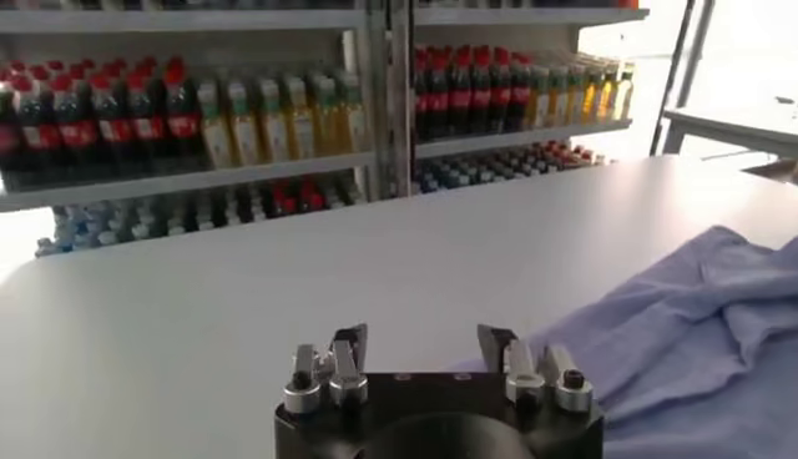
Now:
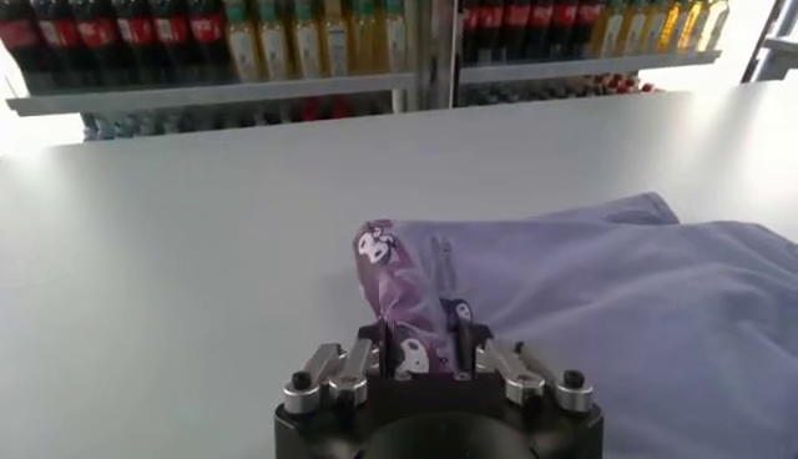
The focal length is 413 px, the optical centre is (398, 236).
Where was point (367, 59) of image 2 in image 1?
[332, 144]
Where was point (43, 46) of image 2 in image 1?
[24, 149]
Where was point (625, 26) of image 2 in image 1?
[552, 103]
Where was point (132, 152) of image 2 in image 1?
[136, 258]
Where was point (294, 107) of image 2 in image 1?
[264, 187]
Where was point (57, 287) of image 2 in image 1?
[98, 394]
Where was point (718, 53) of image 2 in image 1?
[630, 120]
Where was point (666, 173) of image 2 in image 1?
[588, 248]
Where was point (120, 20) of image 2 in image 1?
[102, 122]
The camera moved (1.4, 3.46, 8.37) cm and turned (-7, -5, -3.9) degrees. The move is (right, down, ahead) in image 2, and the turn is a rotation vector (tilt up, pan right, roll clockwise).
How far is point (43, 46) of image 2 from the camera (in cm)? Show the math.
In image 1: (24, 149)
Lens distortion: small
Without the rotation = (24, 149) rotated by (7, 5, 3.9) degrees = (81, 79)
Parallax in x = 81 - 43 = 38 px
Pixels from centre = 81 - 398 = -317 px
Depth = (focal length * move right - pixels from centre * move ahead) / parallax = (413 * 1.4 - (-317) * 8.37) / 38 = (578.2 - (-2653.29)) / 38 = 3231.49 / 38 = 85.0 cm
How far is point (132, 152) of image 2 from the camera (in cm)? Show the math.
In image 1: (136, 258)
Lens distortion: small
Without the rotation = (136, 258) rotated by (7, 5, 3.9) degrees = (184, 192)
Parallax in x = 184 - 132 = 52 px
Pixels from centre = 184 - 398 = -214 px
Depth = (focal length * move right - pixels from centre * move ahead) / parallax = (413 * 1.4 - (-214) * 8.37) / 52 = (578.2 - (-1791.18)) / 52 = 2369.38 / 52 = 45.6 cm
